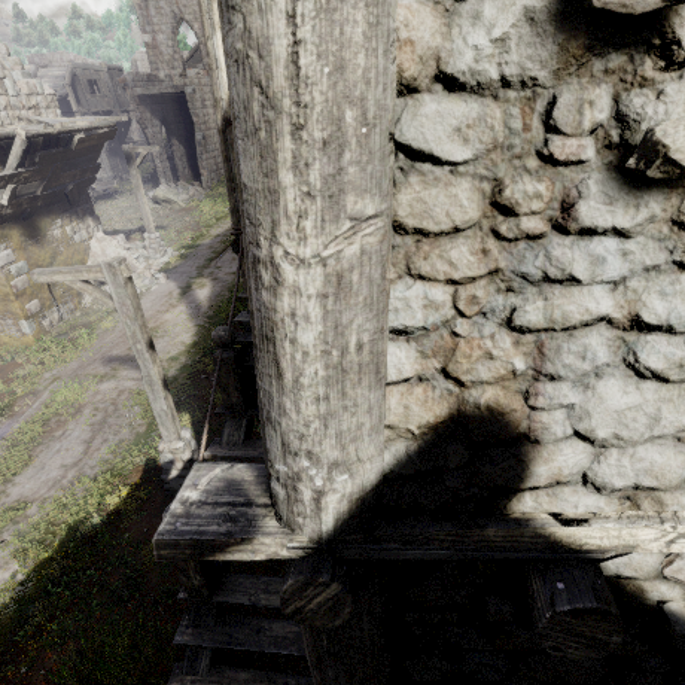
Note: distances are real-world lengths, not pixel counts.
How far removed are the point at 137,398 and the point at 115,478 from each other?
2.82 meters

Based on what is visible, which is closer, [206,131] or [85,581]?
[85,581]

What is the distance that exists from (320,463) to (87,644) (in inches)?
289

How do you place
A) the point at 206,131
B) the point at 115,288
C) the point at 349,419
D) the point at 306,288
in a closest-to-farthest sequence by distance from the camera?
1. the point at 306,288
2. the point at 349,419
3. the point at 115,288
4. the point at 206,131

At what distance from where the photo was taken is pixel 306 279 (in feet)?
4.89

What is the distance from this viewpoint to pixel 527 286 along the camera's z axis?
155 cm

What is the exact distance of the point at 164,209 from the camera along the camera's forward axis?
1173 inches

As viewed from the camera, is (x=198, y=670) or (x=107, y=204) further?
(x=107, y=204)

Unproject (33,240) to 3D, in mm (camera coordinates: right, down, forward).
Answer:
(-10264, -3332, 16743)

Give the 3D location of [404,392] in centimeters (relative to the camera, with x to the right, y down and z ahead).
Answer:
(23, 19, 175)

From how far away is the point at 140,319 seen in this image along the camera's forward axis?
8323 millimetres

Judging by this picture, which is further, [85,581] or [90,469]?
[90,469]

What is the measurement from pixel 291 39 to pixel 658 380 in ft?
5.13

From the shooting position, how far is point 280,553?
2.01 metres

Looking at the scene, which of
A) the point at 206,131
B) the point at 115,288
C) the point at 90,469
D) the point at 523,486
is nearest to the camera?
the point at 523,486

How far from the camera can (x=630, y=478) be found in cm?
177

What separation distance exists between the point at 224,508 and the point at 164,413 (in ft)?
24.4

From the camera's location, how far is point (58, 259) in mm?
17852

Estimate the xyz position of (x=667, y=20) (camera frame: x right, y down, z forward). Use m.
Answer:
(0.85, -0.84, 1.25)

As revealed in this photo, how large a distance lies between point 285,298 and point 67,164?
18.9m

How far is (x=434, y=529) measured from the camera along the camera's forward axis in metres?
1.88

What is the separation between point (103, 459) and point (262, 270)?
433 inches

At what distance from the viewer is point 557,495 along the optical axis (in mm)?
1836
